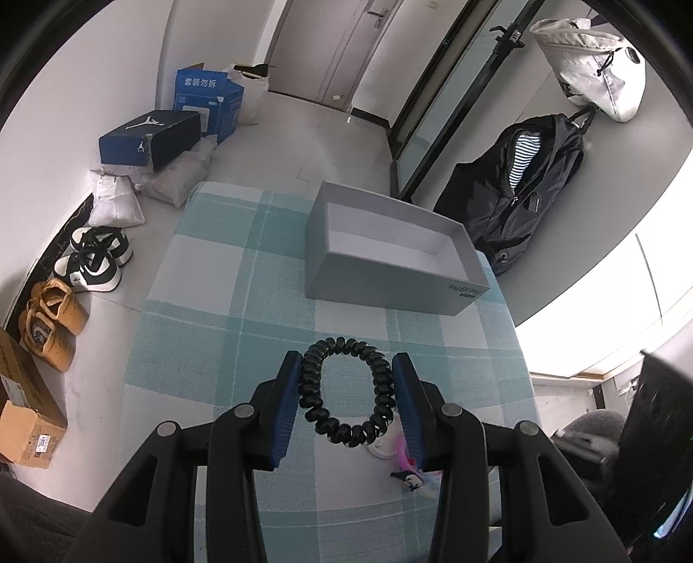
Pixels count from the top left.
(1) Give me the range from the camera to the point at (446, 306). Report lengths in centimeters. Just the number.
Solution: 27.5
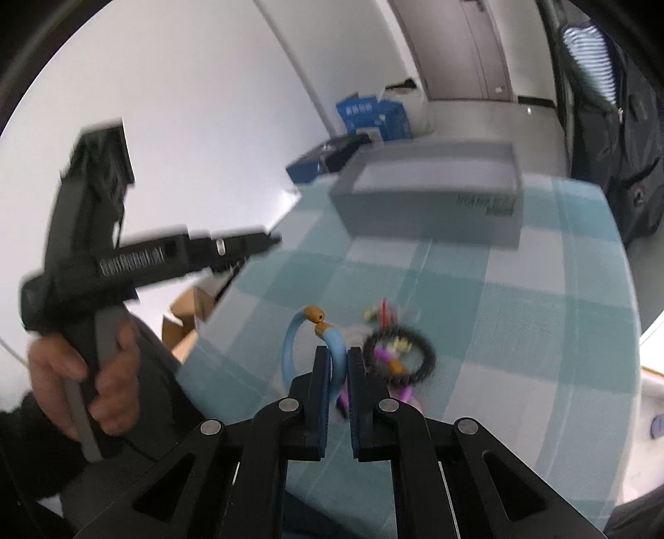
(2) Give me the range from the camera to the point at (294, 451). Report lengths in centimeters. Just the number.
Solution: 6.5
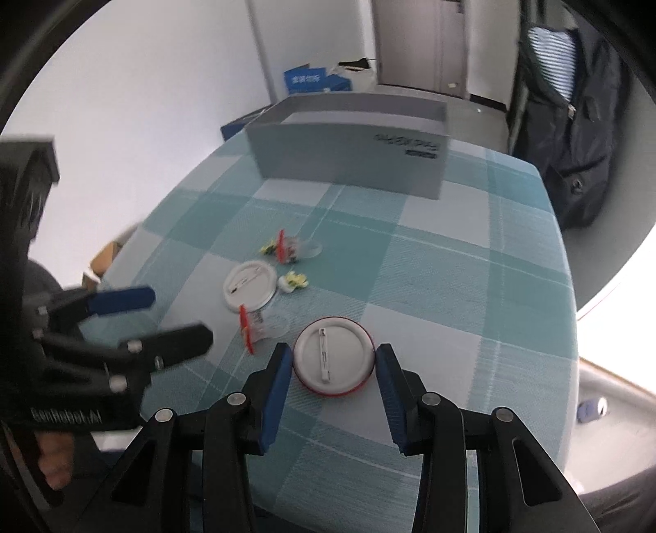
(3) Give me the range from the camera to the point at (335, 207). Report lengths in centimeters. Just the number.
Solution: 20.3
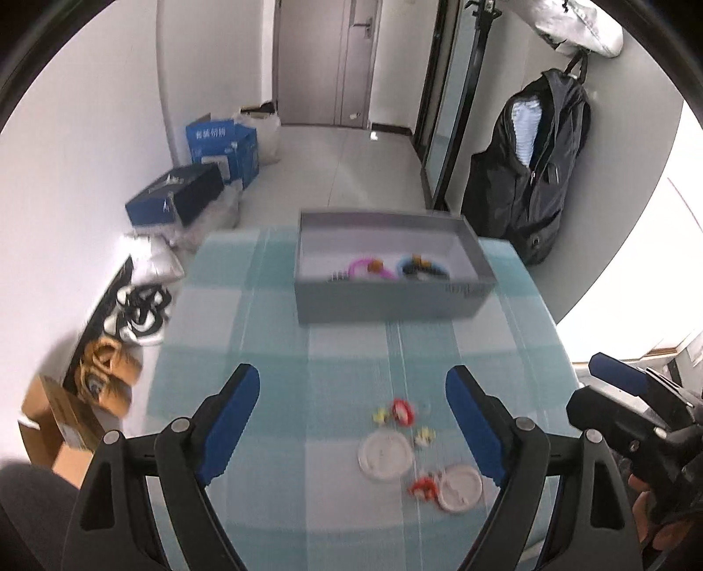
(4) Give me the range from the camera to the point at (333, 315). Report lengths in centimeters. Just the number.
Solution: 23.7
